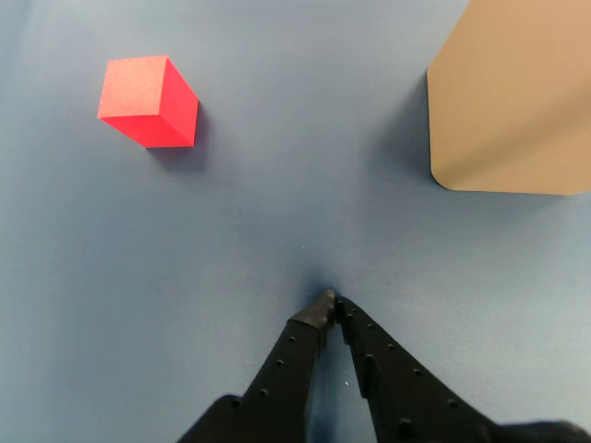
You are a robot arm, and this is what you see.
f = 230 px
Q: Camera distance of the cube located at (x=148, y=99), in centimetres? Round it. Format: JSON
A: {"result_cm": 13}
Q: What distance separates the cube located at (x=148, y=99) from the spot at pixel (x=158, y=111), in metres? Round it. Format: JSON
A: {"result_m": 0.01}
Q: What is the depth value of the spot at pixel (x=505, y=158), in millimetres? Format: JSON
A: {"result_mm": 106}
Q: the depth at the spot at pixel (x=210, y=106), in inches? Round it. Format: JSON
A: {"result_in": 7}
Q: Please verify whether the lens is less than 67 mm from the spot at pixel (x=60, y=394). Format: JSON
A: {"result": false}
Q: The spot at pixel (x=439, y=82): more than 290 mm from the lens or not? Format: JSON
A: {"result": false}
